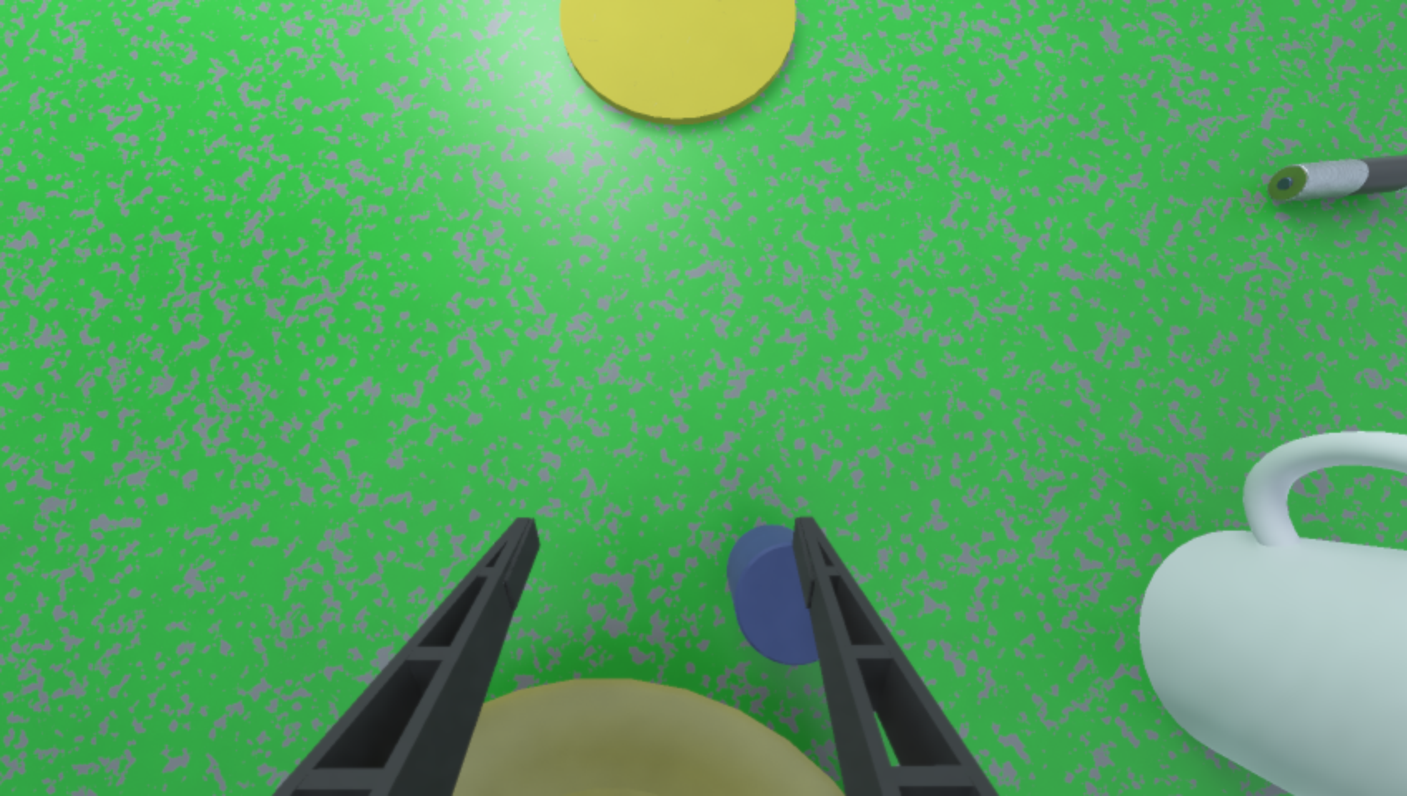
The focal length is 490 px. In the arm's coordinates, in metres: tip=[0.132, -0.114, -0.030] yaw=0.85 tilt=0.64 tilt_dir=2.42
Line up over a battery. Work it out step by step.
Battery: pixel (1339, 178)
Going straight down, the gripper lands at: (675, 512)
Offset right in the picture ≈ 0.266 m
Offset up in the picture ≈ 0.132 m
Picture right, in the arm's axes = (cos(yaw), sin(yaw)) = (cos(0.85), sin(0.85)) = (0.660, 0.751)
Picture up, in the arm's axes = (-sin(yaw), cos(yaw)) = (-0.751, 0.660)
Move = offset right · picture right + offset up · picture up = 0.266 · (0.660, 0.751) + 0.132 · (-0.751, 0.660) = (0.076, 0.287) m
New position = tip + move = (0.132, -0.114) + (0.076, 0.287) = (0.208, 0.173) m
Length of the move = √(0.076² + 0.287²) = 0.297 m
Lined up before moving (within 0.02 m)? 0.297 ≥ 0.02, so no
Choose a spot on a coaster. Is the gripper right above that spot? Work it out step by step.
Coaster: pixel (677, 53)
Going straight down, the gripper lands at: (675, 512)
Offset right in the picture ≈ 0.001 m
Offset up in the picture ≈ 0.195 m
Picture right, in the arm's axes = (cos(yaw), sin(yaw)) = (cos(0.85), sin(0.85)) = (0.660, 0.751)
Picture up, in the arm's axes = (-sin(yaw), cos(yaw)) = (-0.751, 0.660)
Move = offset right · picture right + offset up · picture up = 0.001 · (0.660, 0.751) + 0.195 · (-0.751, 0.660) = (-0.146, 0.129) m
New position = tip + move = (0.132, -0.114) + (-0.146, 0.129) = (-0.014, 0.015) m
Length of the move = √((-0.146)² + 0.129²) = 0.195 m
Lined up (within 0.02 m)? 0.195 ≥ 0.02, so no
